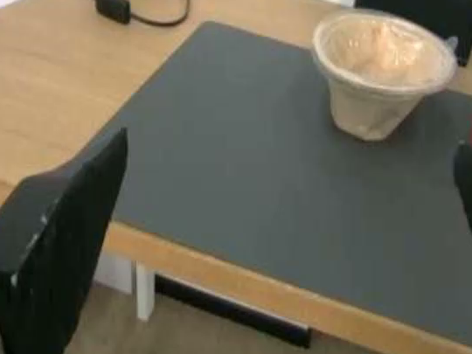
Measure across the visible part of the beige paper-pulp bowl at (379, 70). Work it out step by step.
Physical size ≈ 13.7 cm
Endpoints: (332, 14), (412, 109)
Size in the image = √((412 − 332)² + (109 − 14)²) = 124 px
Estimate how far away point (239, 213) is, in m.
0.33
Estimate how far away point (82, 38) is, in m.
0.54
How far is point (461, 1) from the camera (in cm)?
67.4
